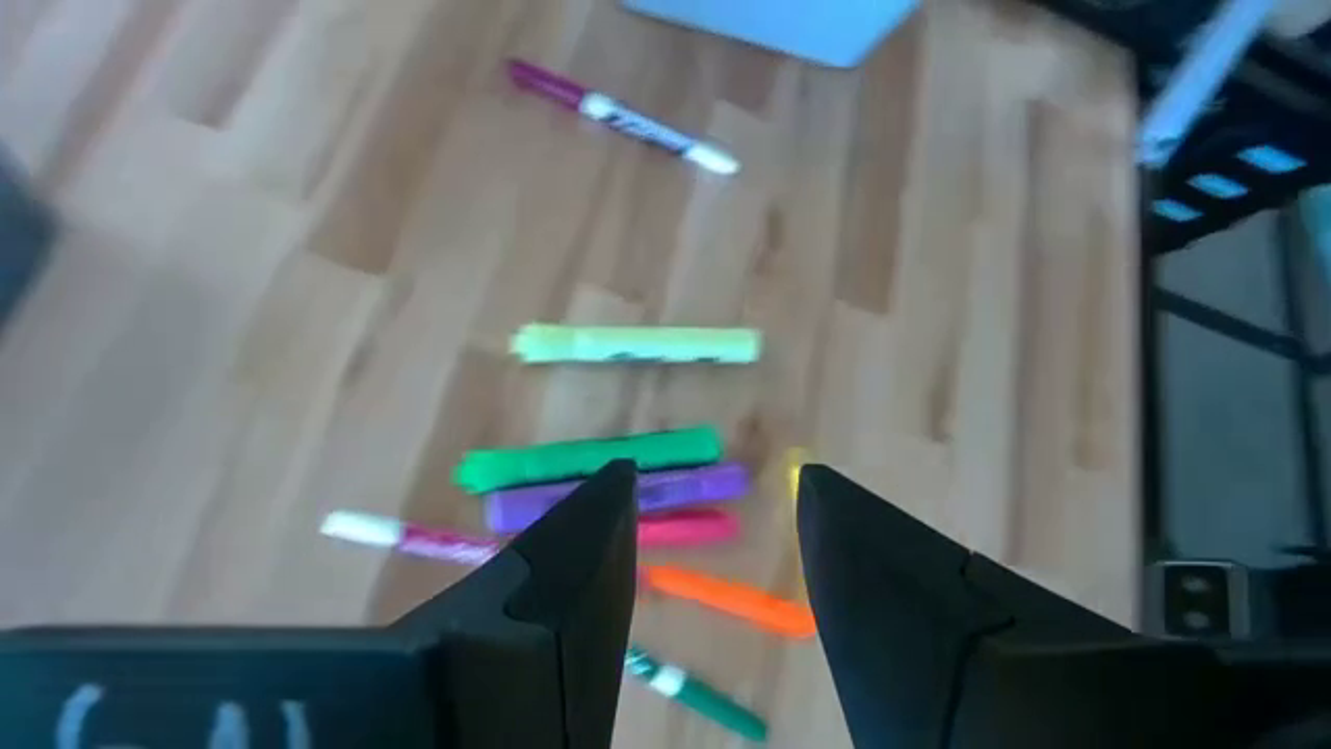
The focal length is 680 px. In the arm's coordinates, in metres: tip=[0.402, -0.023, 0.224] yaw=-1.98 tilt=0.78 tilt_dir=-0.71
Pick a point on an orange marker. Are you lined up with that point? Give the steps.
Orange marker: pixel (778, 614)
Going straight down, the gripper lands at: (557, 599)
Gap right in the image ≈ 0.104 m
Gap up in the image ≈ -0.005 m
Image right, in the arm's axes = (cos(yaw), sin(yaw)) = (cos(-1.98), sin(-1.98)) = (-0.398, -0.917)
Image up, in the arm's axes = (-sin(yaw), cos(yaw)) = (0.917, -0.398)
Move = gap right · image right + gap up · image up = 0.104 · (-0.398, -0.917) + (-0.005) · (0.917, -0.398) = (-0.046, -0.093) m
New position = tip + move = (0.402, -0.023) + (-0.046, -0.093) = (0.356, -0.116) m
Distance to move = √((-0.046)² + (-0.093)²) = 0.104 m
Lined up (within 0.02 m)? 0.104 ≥ 0.02, so no
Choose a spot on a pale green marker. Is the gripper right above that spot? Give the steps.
Pale green marker: pixel (547, 344)
Going straight down, the gripper lands at: (557, 599)
Gap right in the image ≈ -0.015 m
Gap up in the image ≈ 0.112 m
Image right, in the arm's axes = (cos(yaw), sin(yaw)) = (cos(-1.98), sin(-1.98)) = (-0.398, -0.917)
Image up, in the arm's axes = (-sin(yaw), cos(yaw)) = (0.917, -0.398)
Move = gap right · image right + gap up · image up = -0.015 · (-0.398, -0.917) + 0.112 · (0.917, -0.398) = (0.109, -0.031) m
New position = tip + move = (0.402, -0.023) + (0.109, -0.031) = (0.511, -0.054) m
Distance to move = √(0.109² + (-0.031)²) = 0.113 m
Lined up (within 0.02 m)? 0.113 ≥ 0.02, so no
